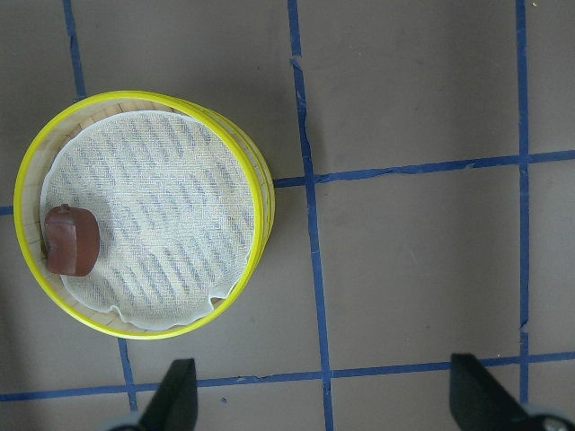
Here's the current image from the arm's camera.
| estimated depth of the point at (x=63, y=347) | 20 inches |
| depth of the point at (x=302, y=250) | 19 inches |
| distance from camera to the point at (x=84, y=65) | 18 inches |
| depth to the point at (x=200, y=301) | 16 inches |
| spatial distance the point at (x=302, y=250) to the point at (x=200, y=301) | 5 inches |
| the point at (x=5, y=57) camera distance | 18 inches |
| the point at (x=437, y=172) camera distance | 18 inches |
